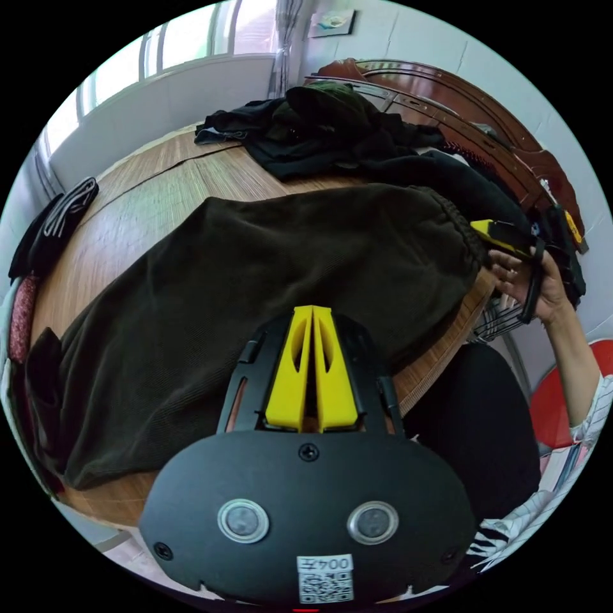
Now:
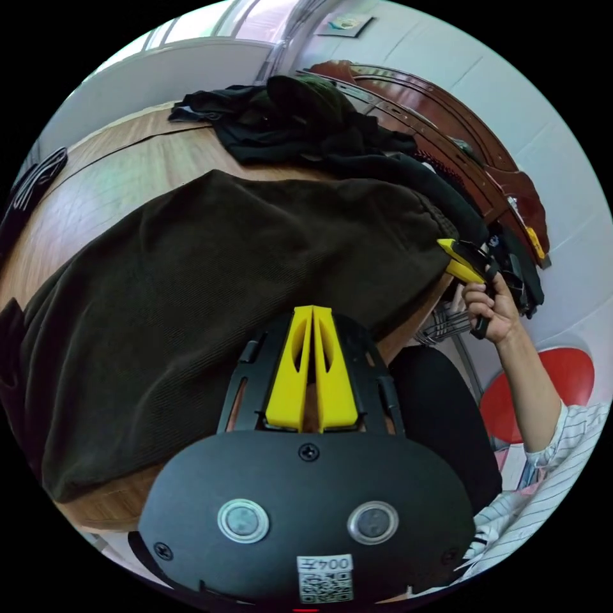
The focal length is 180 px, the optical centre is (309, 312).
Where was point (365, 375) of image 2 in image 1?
on the gripper
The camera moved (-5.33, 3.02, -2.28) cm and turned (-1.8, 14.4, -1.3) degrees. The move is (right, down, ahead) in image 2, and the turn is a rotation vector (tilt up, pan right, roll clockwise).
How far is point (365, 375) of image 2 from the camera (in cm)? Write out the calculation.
Same point in image 1: it moves with the camera, so can't triangulate
Estimated depth ~ 7.7 cm
